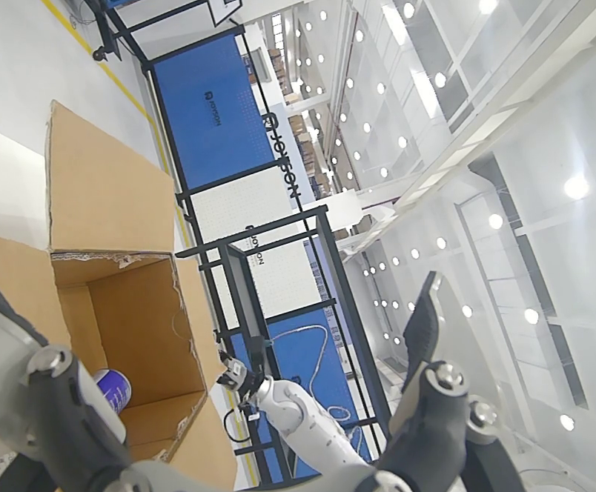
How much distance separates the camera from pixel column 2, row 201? It's about 0.42m away.
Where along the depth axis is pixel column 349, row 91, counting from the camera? It's roughly 5.91m from the lens.
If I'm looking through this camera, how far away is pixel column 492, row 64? Roughly 4.50m from the viewpoint.
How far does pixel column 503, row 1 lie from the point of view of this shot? Looks like 4.27m.
